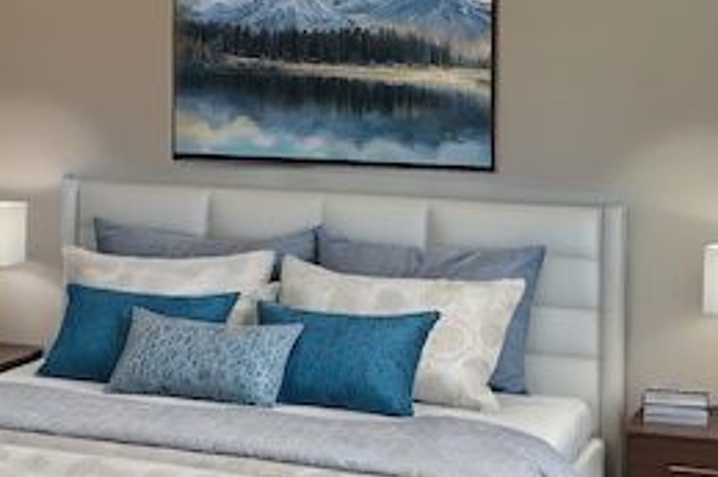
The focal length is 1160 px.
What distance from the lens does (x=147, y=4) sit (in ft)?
14.7

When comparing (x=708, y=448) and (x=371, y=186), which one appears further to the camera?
(x=371, y=186)

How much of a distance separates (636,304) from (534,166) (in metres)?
0.60

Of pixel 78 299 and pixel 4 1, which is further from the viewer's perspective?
pixel 4 1

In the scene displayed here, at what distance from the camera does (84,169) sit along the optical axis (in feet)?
15.2

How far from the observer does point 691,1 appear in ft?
12.7

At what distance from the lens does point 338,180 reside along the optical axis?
4324 millimetres

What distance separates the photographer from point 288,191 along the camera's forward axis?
14.1 ft

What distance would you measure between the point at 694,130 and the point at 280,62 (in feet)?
5.03

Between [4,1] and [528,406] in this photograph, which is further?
[4,1]

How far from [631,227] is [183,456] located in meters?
1.84

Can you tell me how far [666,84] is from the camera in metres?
3.92

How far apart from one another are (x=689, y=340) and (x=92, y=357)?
1.97m

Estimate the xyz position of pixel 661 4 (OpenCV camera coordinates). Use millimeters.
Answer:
(1046, -809, 3892)

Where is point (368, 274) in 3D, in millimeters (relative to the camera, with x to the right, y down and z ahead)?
(37, 116, 3948)

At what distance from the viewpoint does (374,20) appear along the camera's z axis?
418cm

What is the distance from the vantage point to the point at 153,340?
352 cm

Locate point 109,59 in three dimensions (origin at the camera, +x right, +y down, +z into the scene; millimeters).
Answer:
(-967, -703, 4564)

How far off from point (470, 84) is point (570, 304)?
85 cm

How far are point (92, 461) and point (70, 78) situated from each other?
2.20 metres

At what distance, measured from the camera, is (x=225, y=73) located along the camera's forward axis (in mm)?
4399
